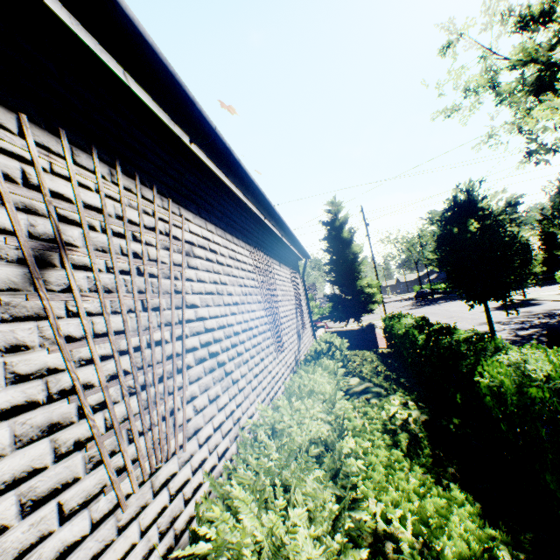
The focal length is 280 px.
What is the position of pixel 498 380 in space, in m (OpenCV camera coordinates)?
(2.89, 1.33, 3.71)

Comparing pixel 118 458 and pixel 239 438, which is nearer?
pixel 118 458

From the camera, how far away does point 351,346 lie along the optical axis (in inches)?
577

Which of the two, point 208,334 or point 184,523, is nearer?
point 184,523

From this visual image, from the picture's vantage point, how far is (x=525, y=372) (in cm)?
400

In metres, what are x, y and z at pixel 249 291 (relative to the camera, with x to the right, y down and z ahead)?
(-0.43, 0.17, 4.00)

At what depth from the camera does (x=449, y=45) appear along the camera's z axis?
21016 mm

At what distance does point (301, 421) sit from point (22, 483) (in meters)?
2.26

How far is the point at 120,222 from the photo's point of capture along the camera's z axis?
1.73 metres

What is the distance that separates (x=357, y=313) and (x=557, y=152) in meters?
21.5

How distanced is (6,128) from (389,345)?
44.0ft

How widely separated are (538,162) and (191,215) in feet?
19.4

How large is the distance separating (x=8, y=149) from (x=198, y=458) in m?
2.11

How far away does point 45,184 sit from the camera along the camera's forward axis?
1.29 meters

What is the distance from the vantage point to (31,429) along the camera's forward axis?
1.06 metres

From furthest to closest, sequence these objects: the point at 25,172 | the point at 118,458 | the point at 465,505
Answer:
the point at 465,505 → the point at 118,458 → the point at 25,172

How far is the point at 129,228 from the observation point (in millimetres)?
1792

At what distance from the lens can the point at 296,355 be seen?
6.33 m

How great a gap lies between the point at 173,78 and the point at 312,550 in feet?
10.0

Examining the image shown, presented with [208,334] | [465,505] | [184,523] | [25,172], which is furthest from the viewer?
[465,505]

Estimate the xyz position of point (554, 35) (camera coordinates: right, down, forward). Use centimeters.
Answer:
(1760, -1569, 1797)

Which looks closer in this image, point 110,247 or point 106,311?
point 106,311

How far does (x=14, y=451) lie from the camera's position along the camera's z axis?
100cm
